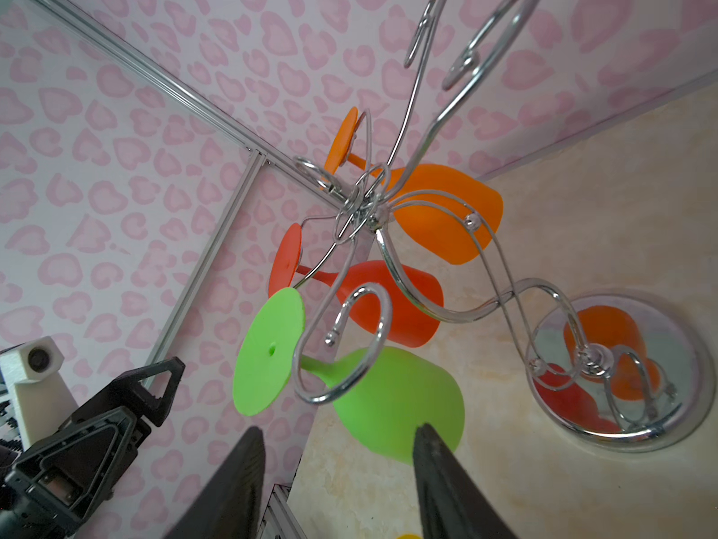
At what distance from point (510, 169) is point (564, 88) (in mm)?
138

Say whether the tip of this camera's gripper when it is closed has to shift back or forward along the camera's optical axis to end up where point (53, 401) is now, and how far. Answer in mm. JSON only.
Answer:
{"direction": "forward", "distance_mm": 158}

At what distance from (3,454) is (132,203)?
1.791 ft

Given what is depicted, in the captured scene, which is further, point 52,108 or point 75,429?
point 52,108

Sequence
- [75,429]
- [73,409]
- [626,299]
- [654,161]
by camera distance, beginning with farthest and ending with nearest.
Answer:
[654,161] → [626,299] → [73,409] → [75,429]

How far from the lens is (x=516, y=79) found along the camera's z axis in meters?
0.476

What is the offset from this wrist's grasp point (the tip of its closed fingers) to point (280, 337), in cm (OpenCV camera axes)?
(-3.9, -1.3, 8.3)

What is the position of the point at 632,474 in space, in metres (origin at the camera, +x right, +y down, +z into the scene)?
(0.241, 0.171, 0.286)

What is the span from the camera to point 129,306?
633 millimetres

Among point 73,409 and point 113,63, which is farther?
point 113,63

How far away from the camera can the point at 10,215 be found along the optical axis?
0.544 metres

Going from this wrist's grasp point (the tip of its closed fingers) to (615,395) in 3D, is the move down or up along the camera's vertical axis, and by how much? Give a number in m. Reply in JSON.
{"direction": "down", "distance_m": 0.061}

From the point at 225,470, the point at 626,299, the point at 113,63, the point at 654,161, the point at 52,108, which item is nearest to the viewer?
the point at 225,470

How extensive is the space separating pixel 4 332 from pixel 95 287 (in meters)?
0.159

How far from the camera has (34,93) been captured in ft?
1.902

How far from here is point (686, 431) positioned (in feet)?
0.890

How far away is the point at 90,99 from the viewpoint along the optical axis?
0.628 meters

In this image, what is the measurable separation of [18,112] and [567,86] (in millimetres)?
1006

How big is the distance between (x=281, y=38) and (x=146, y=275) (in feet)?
1.792

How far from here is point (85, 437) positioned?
21.0 cm

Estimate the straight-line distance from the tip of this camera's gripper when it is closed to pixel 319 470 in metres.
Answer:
0.653

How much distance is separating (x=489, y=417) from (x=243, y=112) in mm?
782

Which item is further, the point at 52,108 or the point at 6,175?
the point at 52,108

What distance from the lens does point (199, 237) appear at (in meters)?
0.721

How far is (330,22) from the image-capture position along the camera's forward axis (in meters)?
0.490

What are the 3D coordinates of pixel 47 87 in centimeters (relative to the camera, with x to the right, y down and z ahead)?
(-66.6, -36.4, 59.1)

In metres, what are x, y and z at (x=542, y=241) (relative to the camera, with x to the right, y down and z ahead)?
(0.263, -0.037, 0.460)
